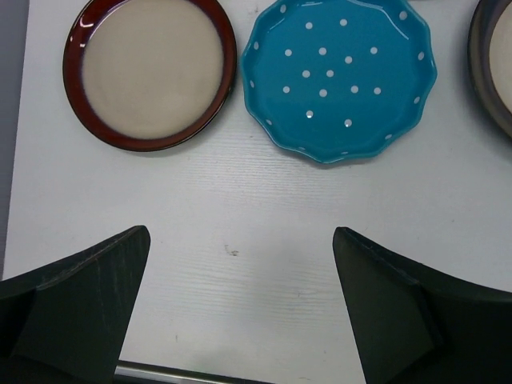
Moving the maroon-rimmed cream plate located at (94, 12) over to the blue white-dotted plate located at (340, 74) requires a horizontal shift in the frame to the right.
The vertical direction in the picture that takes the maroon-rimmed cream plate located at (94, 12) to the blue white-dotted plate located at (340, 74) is down.
